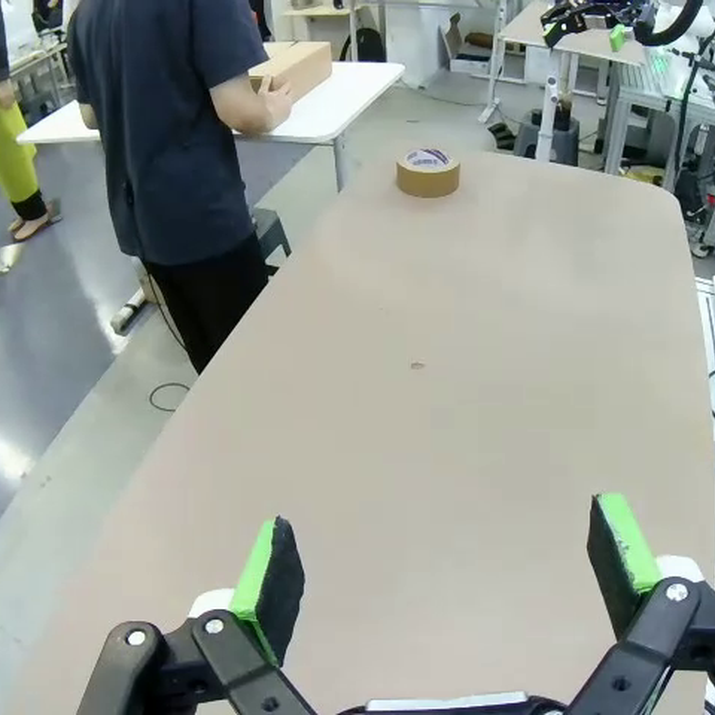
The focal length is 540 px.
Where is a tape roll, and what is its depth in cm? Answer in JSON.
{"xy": [428, 175], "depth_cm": 85.4}
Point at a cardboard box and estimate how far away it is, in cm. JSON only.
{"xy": [298, 63], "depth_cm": 120.9}
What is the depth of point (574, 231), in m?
0.813
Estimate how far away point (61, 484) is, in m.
1.472
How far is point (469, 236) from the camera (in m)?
0.801
